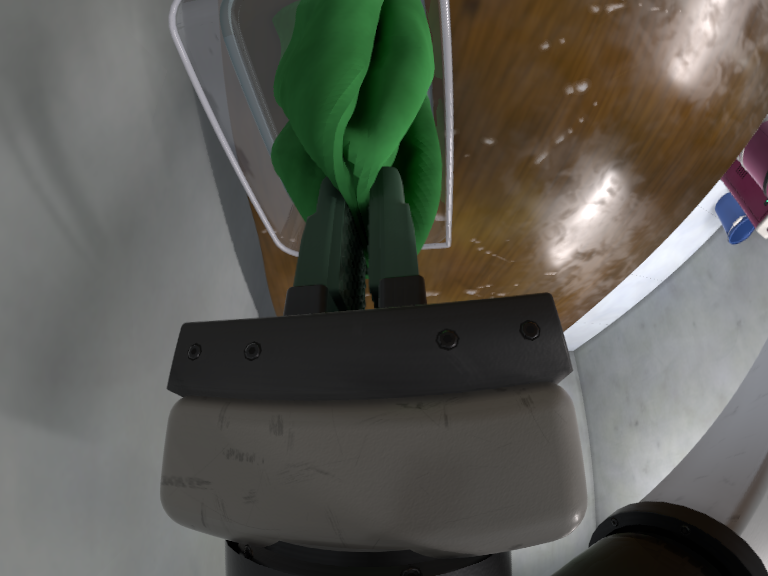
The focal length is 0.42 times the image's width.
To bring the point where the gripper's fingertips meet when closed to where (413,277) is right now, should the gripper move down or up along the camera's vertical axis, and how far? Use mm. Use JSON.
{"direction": "down", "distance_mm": 30}

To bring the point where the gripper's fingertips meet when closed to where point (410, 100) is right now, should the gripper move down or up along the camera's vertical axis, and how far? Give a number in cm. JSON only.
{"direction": "up", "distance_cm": 3.3}

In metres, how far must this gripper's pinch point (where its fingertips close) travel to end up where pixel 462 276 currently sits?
0.284

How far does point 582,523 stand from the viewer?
7.088ft

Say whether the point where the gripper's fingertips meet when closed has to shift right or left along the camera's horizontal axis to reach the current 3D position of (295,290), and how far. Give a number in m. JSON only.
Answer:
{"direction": "left", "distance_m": 0.017}

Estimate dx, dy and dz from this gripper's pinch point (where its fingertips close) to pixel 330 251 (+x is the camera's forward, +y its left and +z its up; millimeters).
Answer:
(-36, 9, -23)

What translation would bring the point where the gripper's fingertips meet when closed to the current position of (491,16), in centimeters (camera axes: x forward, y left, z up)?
(2.0, -7.6, 14.3)

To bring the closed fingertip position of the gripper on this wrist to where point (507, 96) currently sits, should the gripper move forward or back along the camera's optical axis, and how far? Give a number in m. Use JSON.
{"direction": "forward", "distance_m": 0.070}

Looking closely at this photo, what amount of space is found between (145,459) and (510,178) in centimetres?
41.8

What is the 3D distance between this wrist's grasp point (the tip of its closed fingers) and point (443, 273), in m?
0.272

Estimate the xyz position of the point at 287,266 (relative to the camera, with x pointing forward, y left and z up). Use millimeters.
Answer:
(381, 118, 26)

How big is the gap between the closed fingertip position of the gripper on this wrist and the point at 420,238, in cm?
3.7

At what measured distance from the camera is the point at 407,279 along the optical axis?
79 mm

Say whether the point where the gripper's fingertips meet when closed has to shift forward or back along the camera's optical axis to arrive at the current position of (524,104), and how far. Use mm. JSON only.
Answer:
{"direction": "forward", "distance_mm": 74}

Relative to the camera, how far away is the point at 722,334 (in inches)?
54.43

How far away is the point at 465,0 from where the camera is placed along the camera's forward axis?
140mm

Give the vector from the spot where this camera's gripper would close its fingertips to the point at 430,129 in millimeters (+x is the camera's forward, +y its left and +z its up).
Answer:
(43, -33, 59)

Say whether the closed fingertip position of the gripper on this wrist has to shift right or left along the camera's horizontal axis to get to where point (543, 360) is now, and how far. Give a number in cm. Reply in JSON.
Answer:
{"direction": "right", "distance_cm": 3.9}

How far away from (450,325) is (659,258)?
8.968ft

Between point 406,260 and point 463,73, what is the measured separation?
0.599 feet
